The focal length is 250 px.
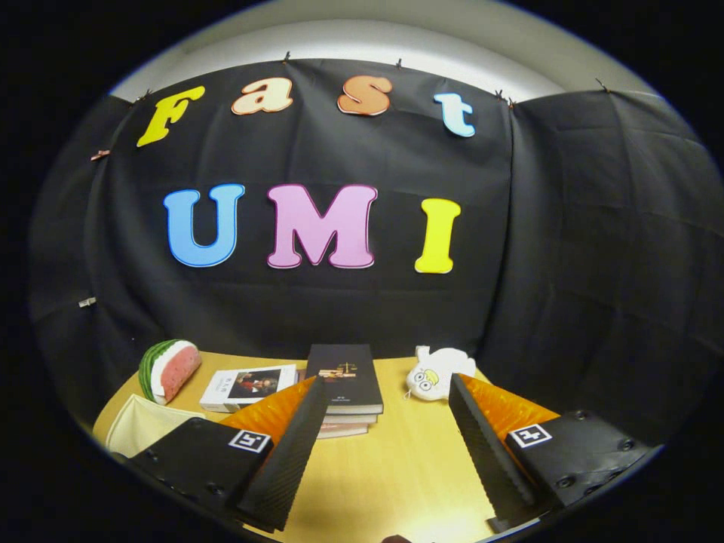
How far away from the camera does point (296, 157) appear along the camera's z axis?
2.342ft

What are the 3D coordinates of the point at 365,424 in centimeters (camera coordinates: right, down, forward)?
(-0.2, 36.3, 42.0)

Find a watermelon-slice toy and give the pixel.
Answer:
(169, 369)

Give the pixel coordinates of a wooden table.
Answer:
(397, 467)

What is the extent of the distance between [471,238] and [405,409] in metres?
0.73

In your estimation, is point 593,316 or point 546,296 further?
point 546,296

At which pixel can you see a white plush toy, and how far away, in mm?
[438,373], 521 mm

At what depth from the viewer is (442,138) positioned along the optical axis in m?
0.78

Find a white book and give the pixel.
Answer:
[248, 386]

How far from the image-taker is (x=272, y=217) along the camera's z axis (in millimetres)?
743

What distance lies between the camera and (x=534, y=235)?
851 mm

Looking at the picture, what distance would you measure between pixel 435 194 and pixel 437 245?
0.699ft

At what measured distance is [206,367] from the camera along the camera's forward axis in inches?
24.65

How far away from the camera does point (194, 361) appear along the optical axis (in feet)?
1.91

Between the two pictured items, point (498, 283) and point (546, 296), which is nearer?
point (546, 296)

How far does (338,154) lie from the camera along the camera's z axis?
735 millimetres

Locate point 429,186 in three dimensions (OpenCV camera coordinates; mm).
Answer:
(234, -351, 814)

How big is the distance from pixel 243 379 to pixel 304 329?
12.64 inches

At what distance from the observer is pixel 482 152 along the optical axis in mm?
826

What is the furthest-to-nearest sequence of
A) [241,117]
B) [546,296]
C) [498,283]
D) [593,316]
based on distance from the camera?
[498,283], [546,296], [241,117], [593,316]

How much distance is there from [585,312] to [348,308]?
86.2cm
